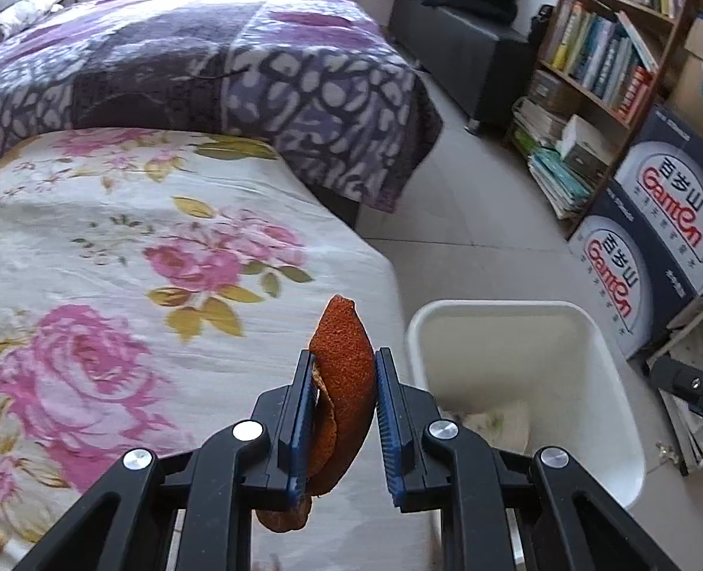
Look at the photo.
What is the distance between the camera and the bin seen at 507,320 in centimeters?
32.4
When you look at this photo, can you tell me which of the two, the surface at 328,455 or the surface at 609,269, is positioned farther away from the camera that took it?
surface at 609,269
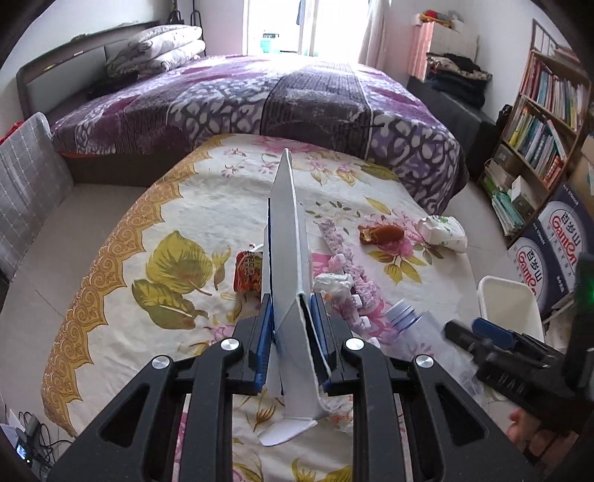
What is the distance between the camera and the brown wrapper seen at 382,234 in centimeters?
31.9
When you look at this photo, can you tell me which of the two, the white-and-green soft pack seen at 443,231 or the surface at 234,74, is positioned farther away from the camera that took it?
surface at 234,74
